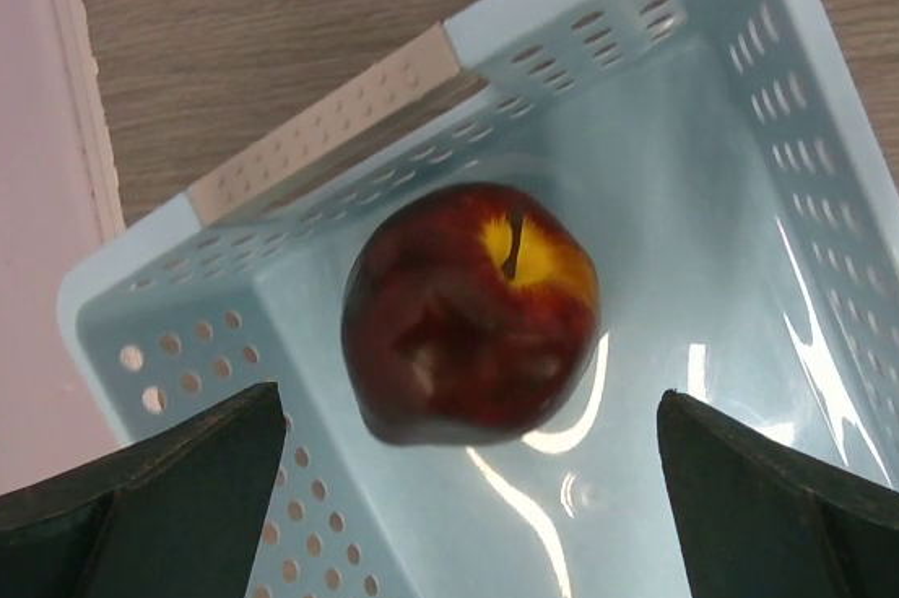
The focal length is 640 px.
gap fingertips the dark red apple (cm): 2.6
